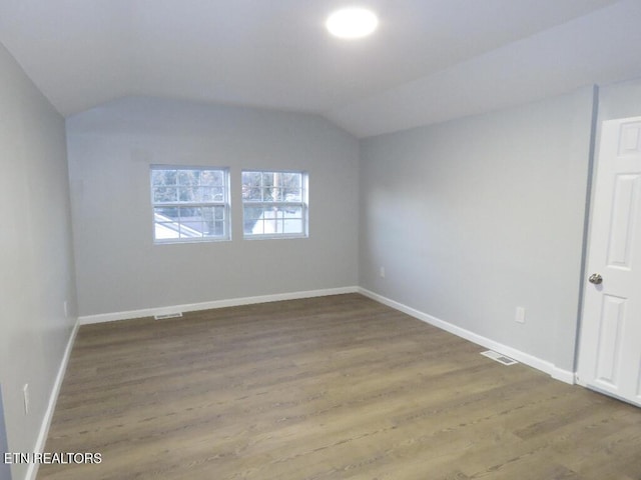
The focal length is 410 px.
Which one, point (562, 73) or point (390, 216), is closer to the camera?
point (562, 73)

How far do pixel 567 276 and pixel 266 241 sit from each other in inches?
128

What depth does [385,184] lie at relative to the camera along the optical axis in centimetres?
501

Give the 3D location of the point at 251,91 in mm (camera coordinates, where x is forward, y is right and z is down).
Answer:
(3875, -653, -1416)

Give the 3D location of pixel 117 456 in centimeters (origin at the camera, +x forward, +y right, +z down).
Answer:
(215, -107, 115)

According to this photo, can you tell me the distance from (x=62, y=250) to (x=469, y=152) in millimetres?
3673

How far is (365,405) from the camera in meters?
2.70

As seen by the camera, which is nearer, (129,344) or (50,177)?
(50,177)

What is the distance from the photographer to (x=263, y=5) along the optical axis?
6.60 feet

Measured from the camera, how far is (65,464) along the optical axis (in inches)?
82.0

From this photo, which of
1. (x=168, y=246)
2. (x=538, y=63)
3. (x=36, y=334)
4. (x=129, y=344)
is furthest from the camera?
(x=168, y=246)

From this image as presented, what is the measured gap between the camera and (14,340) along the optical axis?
5.98ft

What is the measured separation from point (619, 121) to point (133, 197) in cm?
428

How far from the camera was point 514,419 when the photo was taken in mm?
2521

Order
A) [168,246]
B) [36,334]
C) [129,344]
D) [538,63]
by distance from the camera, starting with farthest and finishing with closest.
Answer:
[168,246] > [129,344] > [538,63] > [36,334]

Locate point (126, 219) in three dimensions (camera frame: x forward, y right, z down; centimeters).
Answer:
(433, -206, -22)

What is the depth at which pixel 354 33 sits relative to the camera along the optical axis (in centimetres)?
237

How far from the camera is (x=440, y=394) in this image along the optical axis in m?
2.84

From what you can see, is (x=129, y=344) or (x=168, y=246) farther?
(x=168, y=246)

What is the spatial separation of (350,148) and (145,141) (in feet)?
8.24

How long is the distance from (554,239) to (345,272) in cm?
297

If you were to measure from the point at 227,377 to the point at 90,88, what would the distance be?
2.48 meters

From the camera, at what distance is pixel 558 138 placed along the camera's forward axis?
3014 millimetres
